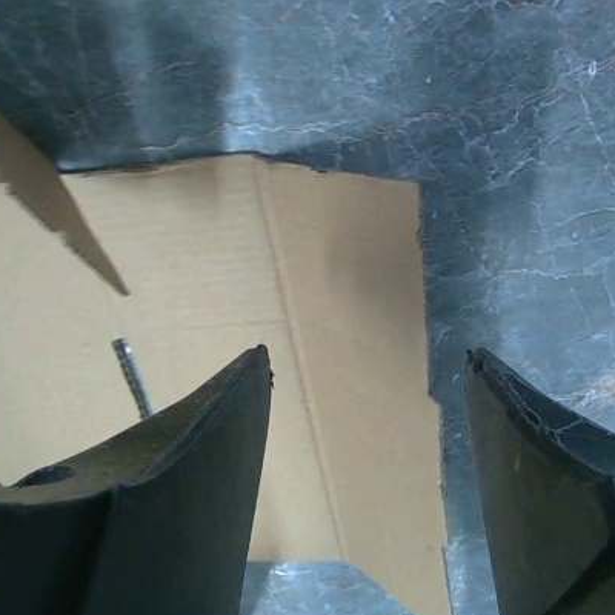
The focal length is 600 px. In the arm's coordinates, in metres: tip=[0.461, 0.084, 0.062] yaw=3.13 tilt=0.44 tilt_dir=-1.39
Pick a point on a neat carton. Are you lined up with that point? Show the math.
Neat carton: at (13, 262)
Going straight down, the gripper lands at: (380, 281)
Gap right in the image ≈ -0.125 m
Gap up in the image ≈ 0.001 m
Image right, in the arm's axes = (cos(yaw), sin(yaw)) = (cos(3.13), sin(3.13)) = (-1.000, 0.012)
Image up, in the arm's axes = (-sin(yaw), cos(yaw)) = (-0.012, -1.000)
Move = gap right · image right + gap up · image up = -0.125 · (-1.000, 0.012) + 0.001 · (-0.012, -1.000) = (0.125, -0.003) m
Target = tip + move = (0.461, 0.084) + (0.125, -0.003) = (0.586, 0.081) m
Distance to move = √(0.125² + (-0.003)²) = 0.125 m
Lined up (within 0.02 m)? 0.125 ≥ 0.02, so no
